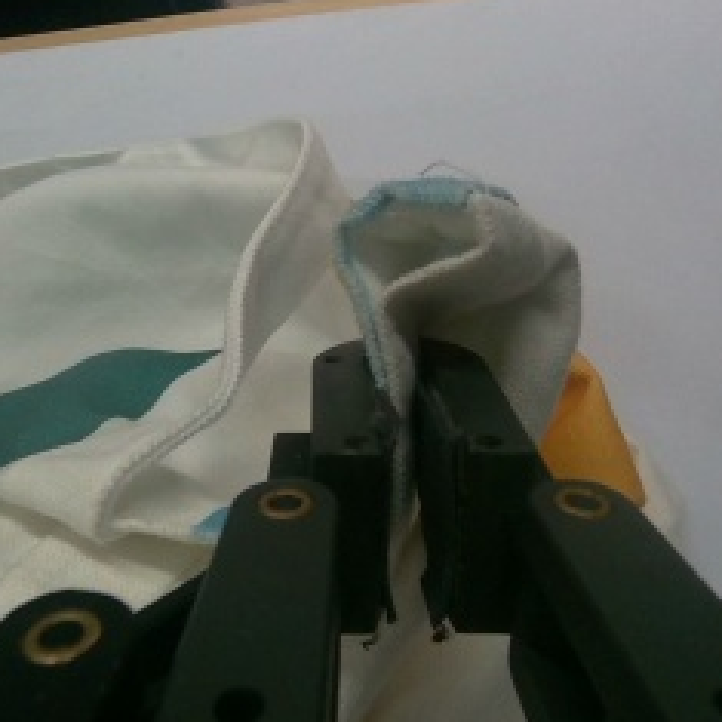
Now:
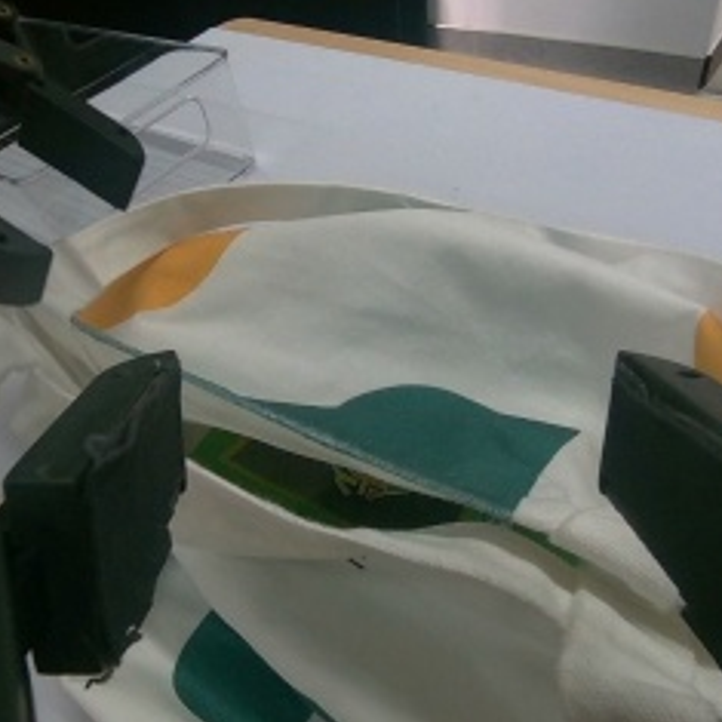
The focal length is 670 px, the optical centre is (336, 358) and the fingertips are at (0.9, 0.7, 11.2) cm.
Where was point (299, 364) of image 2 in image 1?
out of view
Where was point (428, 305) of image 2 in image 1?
[87, 269]
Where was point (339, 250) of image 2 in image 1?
out of view
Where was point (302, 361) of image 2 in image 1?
out of view
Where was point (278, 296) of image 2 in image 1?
out of view
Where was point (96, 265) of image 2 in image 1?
out of view
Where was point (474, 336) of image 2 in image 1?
[142, 284]
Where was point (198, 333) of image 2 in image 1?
out of view
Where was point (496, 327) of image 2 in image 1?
[157, 267]
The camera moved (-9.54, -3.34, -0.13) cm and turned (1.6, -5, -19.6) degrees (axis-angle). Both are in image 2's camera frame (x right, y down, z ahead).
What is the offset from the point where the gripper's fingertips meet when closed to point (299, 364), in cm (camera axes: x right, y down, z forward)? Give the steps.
In image 1: out of view, so can't triangulate
Depth ≈ 27.1 cm
Right of the camera = (x - centre x) * depth / focal length = (299 - 336) * 27.1 / 670 = -1.5 cm
Down from the camera = (y - centre y) * depth / focal length = (364 - 358) * 27.1 / 670 = 0.2 cm
From the fingertips = (right, down, depth) - fingertips = (-1.5, 0.2, 27.1) - (0.9, 0.7, 11.2) = (-2.4, -0.5, 15.9) cm
If I closed now, would that point be between the fingertips? no
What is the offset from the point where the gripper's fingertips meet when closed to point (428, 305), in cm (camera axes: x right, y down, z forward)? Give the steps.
In image 1: (87, 269)
Lens distortion: small
With the camera's turn undone = (87, 269) rotated by (-1.6, 5, 19.6) degrees = (191, 223)
Disparity in x = 191 - 428 = -237 px
Pixels from centre = 191 - 336 = -145 px
Depth = (focal length * move right - pixels from centre * move ahead) / disparity = (670 * (-9.54) - (-145) * (-0.13)) / (-237) = (-6391.8 - 18.85) / (-237) = -6410.65 / (-237) = 27.0 cm
Right of the camera = (x - centre x) * depth / focal length = (428 - 336) * 27.0 / 670 = 3.7 cm
Down from the camera = (y - centre y) * depth / focal length = (305 - 358) * 27.0 / 670 = -2.1 cm
From the fingertips = (right, down, depth) - fingertips = (3.7, -2.1, 27.0) - (0.9, 0.7, 11.2) = (2.8, -2.8, 15.8) cm
If I closed now, would that point be between the fingertips? no
